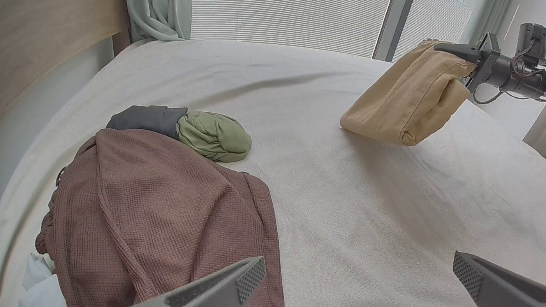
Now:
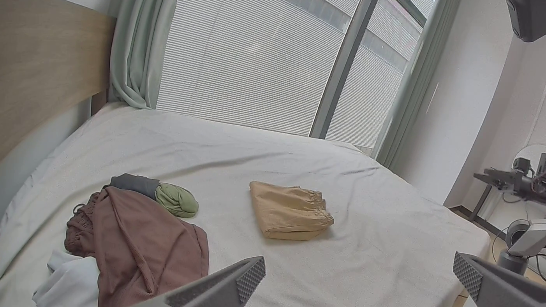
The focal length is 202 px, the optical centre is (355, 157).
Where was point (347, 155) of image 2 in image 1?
hidden
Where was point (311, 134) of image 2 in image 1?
[375, 57]
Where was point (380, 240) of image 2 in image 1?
[501, 188]
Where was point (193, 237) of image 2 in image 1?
[246, 198]
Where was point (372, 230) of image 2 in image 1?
[489, 174]
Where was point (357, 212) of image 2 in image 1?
[464, 148]
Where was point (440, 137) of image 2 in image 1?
hidden
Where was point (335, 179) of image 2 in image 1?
hidden
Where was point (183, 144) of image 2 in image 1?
[224, 66]
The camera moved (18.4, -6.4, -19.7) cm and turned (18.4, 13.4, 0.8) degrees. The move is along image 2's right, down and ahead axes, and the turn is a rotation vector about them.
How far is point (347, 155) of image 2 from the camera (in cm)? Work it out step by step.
Same point in image 1: hidden, so can't triangulate
Depth ≈ 157.6 cm
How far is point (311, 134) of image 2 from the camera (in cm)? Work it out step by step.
Same point in image 1: (375, 57)
Lens distortion: too large to triangulate
Depth ≈ 182.4 cm
